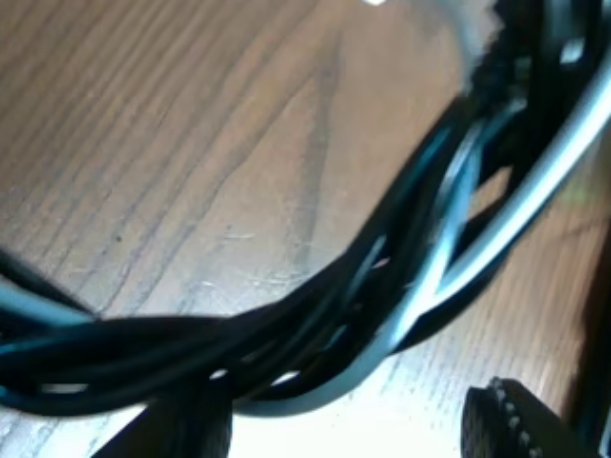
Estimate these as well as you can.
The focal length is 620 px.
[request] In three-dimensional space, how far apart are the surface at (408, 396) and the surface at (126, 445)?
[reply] 197 mm
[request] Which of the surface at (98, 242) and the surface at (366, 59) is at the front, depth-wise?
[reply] the surface at (98, 242)
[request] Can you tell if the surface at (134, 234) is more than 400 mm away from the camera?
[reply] nope
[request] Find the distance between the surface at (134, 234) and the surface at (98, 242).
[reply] 11 mm
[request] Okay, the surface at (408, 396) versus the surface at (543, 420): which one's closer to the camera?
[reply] the surface at (543, 420)
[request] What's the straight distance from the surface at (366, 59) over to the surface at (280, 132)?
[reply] 52 mm
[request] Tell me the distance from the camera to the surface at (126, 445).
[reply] 73 mm
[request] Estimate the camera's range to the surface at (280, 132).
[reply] 225 mm
